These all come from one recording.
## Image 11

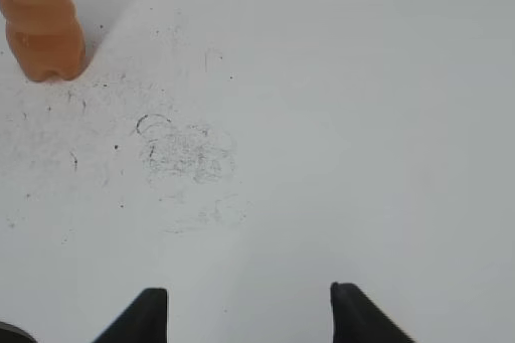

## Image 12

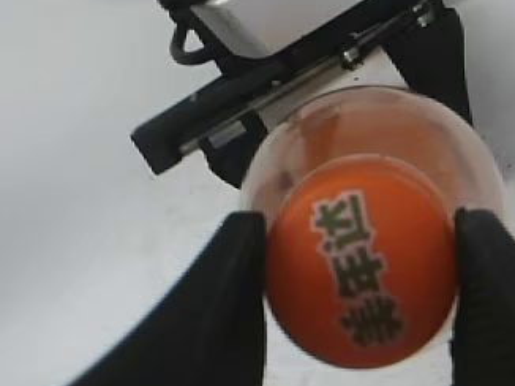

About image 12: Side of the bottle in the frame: right.
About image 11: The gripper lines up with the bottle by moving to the left.
